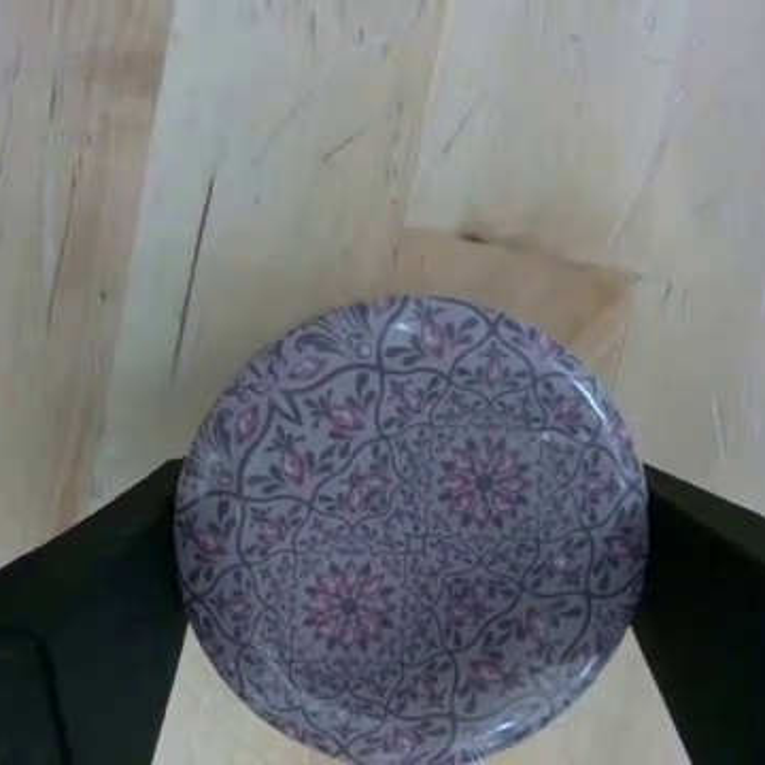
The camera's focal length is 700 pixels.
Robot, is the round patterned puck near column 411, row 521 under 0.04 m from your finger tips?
Yes
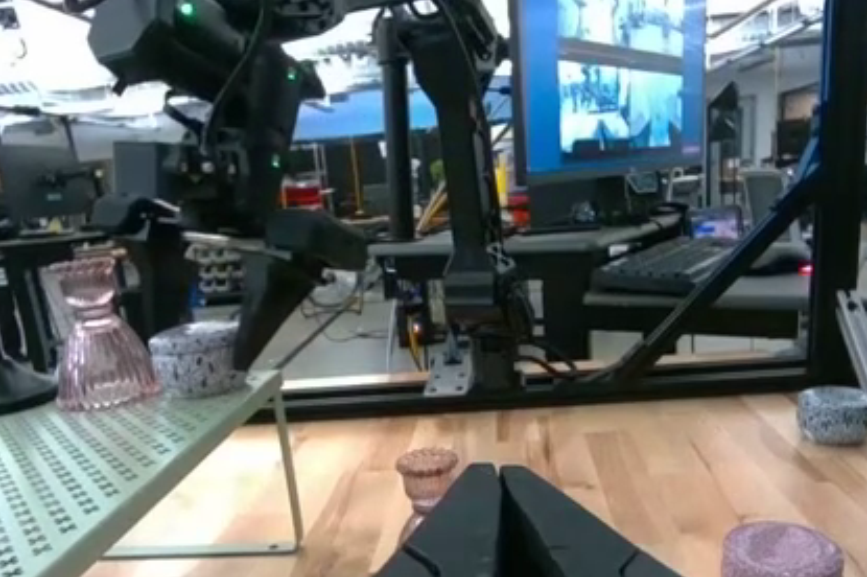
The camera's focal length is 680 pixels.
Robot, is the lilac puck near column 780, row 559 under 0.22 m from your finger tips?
No
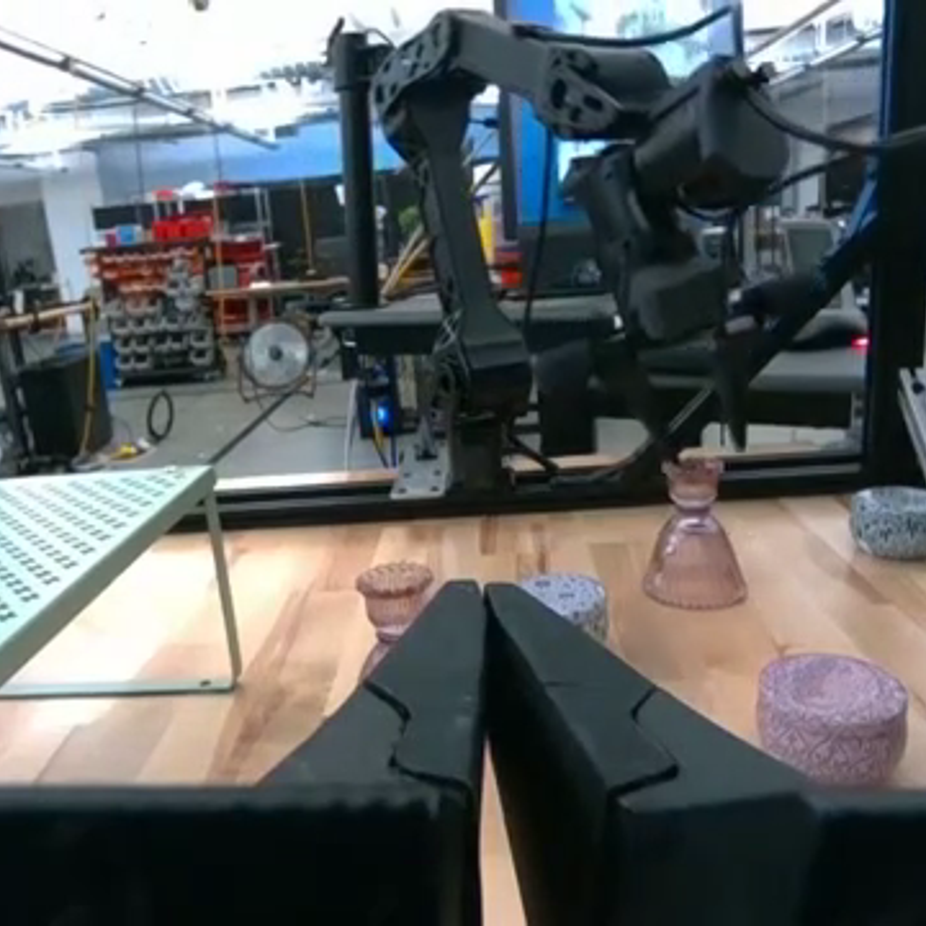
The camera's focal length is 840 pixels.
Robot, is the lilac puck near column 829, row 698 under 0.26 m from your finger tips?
No
